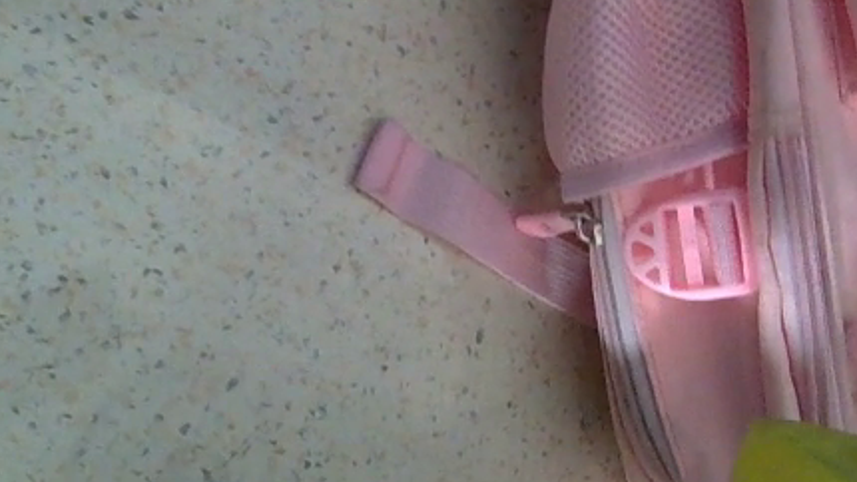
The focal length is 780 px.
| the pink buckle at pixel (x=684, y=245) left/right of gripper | Right |
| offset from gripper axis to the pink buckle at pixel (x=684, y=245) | Right by 10.5 centimeters, down by 5.7 centimeters |
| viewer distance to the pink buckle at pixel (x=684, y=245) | 24.1 centimeters |
